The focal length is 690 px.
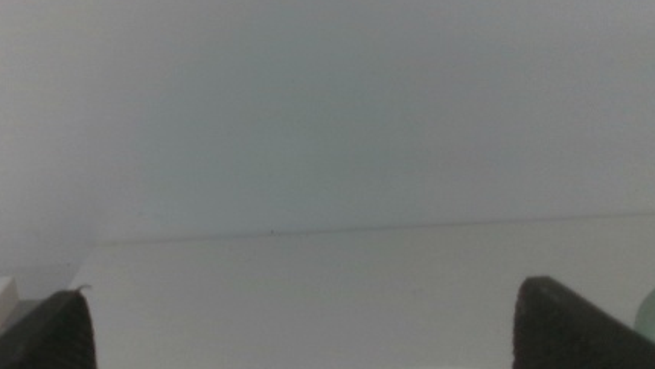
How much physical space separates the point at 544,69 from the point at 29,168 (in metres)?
0.475

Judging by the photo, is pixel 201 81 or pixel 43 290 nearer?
pixel 201 81

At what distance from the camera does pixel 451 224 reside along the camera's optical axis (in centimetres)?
66.0

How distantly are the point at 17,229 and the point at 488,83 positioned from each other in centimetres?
46.0

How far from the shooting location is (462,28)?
60.1 cm

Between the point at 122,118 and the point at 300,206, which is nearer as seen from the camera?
the point at 122,118

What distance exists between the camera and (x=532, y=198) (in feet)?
2.174

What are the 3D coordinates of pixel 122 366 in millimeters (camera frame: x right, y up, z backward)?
(-139, -124, -468)

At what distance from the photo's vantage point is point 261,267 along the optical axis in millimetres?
594

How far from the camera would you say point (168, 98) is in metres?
0.609

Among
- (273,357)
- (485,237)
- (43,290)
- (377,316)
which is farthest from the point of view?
(43,290)

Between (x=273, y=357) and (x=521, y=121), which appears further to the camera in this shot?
(x=521, y=121)

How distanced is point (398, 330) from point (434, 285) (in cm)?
6.9

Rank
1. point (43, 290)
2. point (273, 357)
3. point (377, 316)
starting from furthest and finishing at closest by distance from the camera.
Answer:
1. point (43, 290)
2. point (377, 316)
3. point (273, 357)

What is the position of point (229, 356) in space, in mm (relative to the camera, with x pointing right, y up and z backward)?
(-68, -118, -475)

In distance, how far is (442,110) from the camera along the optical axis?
0.626 metres

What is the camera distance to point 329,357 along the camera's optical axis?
1.535 feet

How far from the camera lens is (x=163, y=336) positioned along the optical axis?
19.74 inches

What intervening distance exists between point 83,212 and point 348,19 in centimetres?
30.7

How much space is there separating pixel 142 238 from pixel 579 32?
0.439 metres

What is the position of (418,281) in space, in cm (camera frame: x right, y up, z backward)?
(7.2, -7.7, -55.8)

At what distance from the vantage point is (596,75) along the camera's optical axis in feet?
2.042

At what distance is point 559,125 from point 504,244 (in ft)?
0.402
